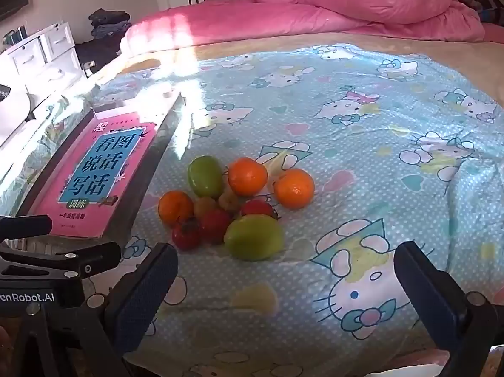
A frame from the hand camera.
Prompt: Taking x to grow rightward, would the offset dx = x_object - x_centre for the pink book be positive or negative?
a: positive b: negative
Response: b

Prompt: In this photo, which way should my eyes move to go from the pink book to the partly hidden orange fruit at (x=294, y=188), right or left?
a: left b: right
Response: b

